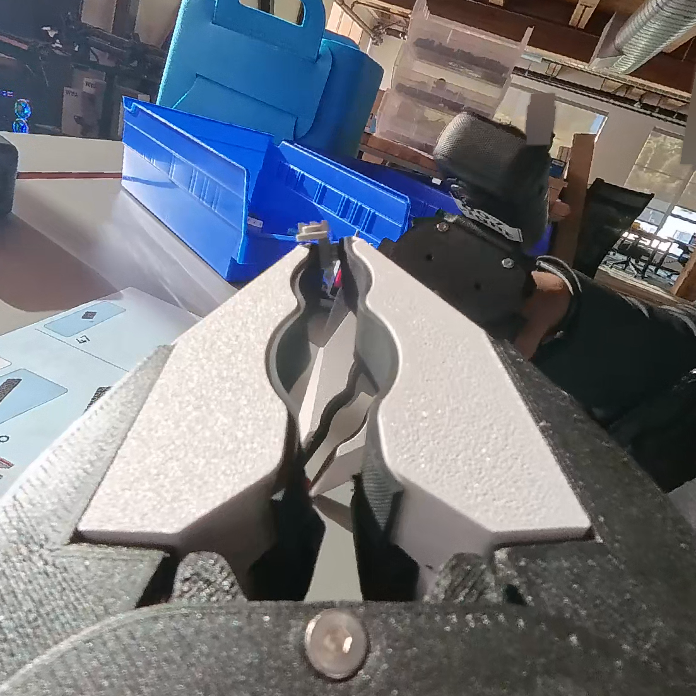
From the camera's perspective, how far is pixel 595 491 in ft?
0.237

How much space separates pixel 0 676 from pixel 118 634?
1.3 centimetres

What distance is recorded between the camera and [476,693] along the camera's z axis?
0.051 metres

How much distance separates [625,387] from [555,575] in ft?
1.063

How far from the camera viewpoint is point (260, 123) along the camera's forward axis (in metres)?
0.790

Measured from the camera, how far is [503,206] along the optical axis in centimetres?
20.7

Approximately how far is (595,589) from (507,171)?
0.161m

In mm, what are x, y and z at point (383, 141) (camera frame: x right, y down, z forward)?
(132, -782, 1833)

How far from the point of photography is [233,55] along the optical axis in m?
0.762

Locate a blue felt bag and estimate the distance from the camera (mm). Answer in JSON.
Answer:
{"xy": [260, 60], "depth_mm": 754}

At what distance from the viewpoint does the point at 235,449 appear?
76mm

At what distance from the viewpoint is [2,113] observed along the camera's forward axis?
2.974 meters

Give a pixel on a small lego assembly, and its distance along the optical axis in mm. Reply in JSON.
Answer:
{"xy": [314, 232], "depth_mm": 135}

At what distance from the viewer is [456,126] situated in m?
0.196

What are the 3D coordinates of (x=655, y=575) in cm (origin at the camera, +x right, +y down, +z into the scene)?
(3.6, 2.6, 6.4)
